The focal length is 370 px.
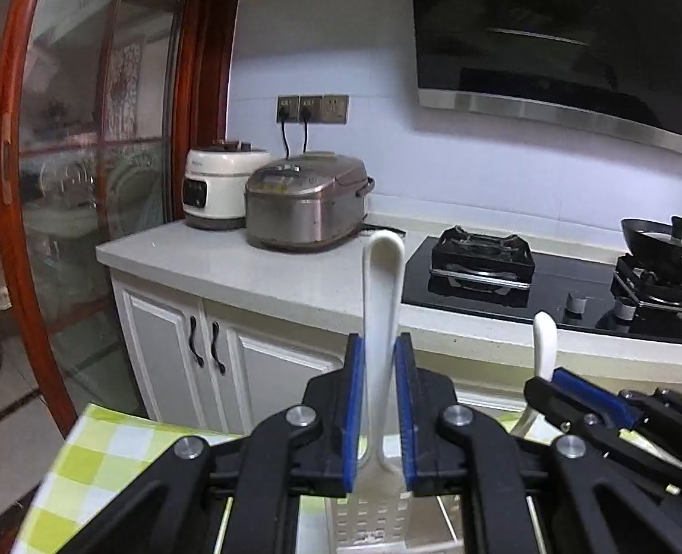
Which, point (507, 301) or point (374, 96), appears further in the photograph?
point (374, 96)

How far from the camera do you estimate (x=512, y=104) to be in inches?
31.10

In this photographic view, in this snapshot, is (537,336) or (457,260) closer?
(537,336)

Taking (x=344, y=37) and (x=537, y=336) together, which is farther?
(x=344, y=37)

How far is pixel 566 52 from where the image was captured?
61.7 cm

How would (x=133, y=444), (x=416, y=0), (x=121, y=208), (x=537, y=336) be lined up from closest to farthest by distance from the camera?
(x=537, y=336) → (x=133, y=444) → (x=416, y=0) → (x=121, y=208)

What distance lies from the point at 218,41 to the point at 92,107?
1.783 ft

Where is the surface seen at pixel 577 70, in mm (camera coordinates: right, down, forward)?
(555, -492, 637)

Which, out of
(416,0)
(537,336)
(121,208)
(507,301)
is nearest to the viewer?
(537,336)

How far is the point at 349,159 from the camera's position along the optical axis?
0.922m

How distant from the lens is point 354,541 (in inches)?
6.91

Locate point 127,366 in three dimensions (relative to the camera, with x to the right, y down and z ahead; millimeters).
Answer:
(-817, 345, 1197)

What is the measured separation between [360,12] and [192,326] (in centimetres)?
102.7

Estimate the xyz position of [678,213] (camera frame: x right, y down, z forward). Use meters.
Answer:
(1.016, -0.178, 0.749)

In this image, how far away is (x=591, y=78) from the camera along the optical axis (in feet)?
2.075

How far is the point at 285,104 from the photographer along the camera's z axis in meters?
1.135

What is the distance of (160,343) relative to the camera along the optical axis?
0.864 metres

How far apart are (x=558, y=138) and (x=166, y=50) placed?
133.8cm

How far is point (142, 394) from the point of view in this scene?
1.016 meters

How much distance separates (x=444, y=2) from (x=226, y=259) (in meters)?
0.779

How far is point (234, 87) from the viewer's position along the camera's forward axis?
1.188m

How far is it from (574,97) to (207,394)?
1184mm

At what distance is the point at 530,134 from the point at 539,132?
2.7cm
